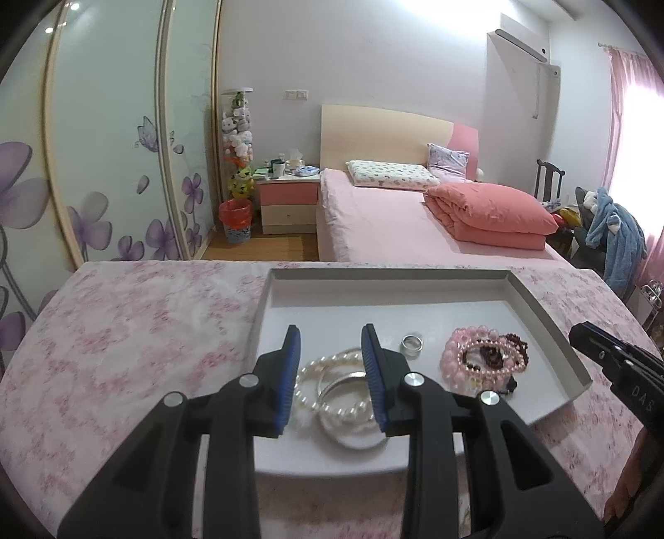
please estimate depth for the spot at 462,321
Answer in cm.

It's roughly 26 centimetres from the lens.

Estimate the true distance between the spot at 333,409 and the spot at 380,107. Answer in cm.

The distance is about 224 centimetres.

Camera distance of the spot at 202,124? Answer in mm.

It's roughly 1501 millimetres from the lens.

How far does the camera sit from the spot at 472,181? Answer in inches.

81 inches from the camera.

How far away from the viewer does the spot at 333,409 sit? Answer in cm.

Roughly 16 centimetres from the viewpoint.

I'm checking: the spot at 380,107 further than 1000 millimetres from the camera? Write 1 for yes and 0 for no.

1

